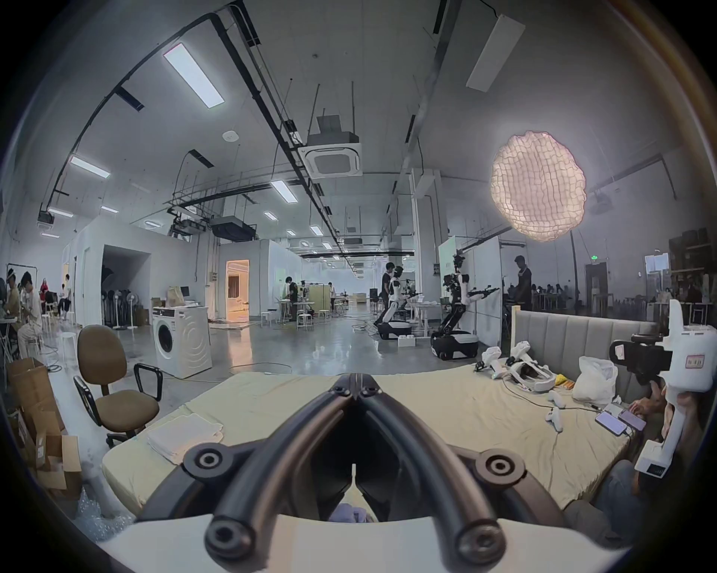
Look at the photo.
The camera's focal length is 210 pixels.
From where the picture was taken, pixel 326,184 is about 7.2m away.
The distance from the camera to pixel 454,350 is 2.7m.
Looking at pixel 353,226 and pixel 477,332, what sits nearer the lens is pixel 477,332.
